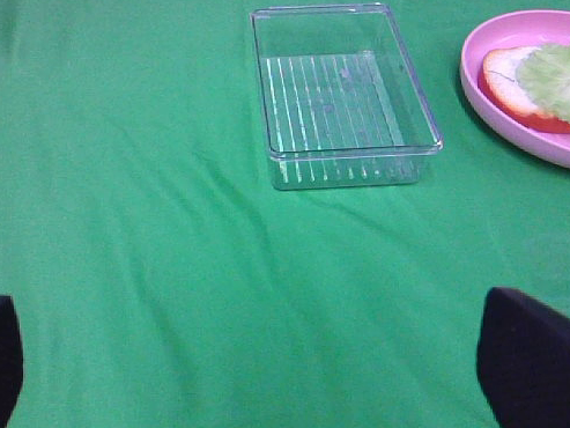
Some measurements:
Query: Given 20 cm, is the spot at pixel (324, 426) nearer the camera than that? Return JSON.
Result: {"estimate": false}
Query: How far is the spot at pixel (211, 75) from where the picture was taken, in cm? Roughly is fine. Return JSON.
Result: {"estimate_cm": 55}
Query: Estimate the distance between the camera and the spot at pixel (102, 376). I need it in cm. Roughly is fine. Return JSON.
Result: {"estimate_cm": 37}
